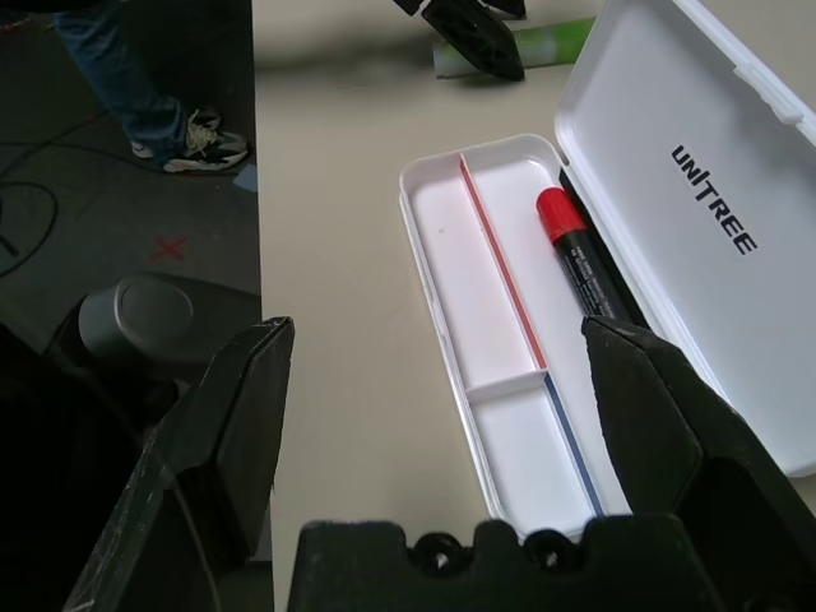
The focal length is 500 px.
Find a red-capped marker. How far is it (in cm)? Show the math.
Position in the image: (596, 292)
Edge pixels: (562, 267), (596, 251)
Size in pixels = √((596 - 562)² + (267 - 251)²) = 38 px
Real size ≈ 1.6 cm
Distance = focal length × real size / size in pixels = 500 × 1.6 / 38 = 21.1 cm
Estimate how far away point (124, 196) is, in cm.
137.0
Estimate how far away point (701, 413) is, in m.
0.081
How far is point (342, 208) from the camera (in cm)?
28.3
